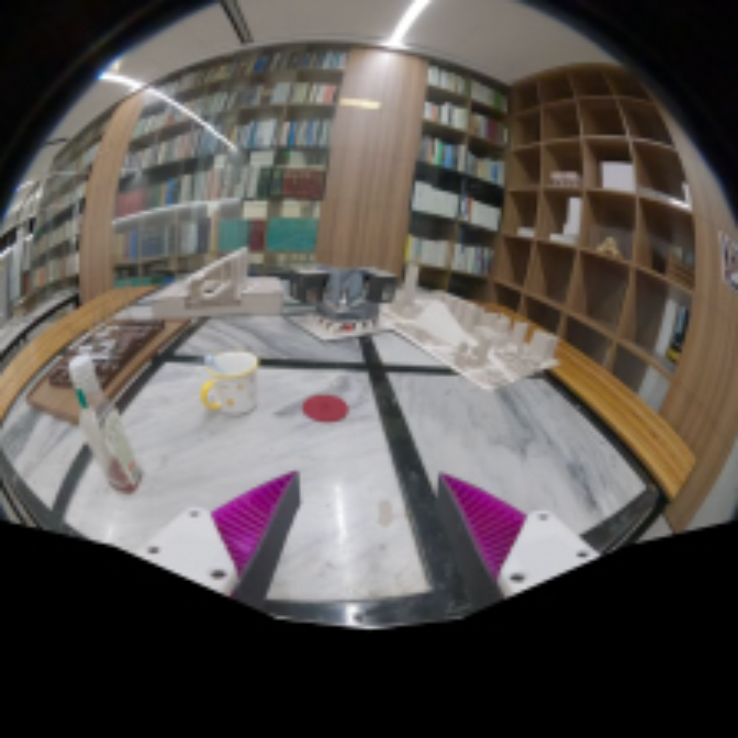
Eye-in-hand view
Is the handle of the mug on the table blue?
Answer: No, the handle is yellow.
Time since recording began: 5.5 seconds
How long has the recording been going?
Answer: The recording has been going for 5.5 seconds.
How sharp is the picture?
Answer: It is somewhat soft and blurry, with little fine detail.
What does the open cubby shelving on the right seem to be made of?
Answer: Wood
How far from the red disc at (324, 410) is the table at (397, 495), in cm? No need to be exact.
Answer: 23 cm
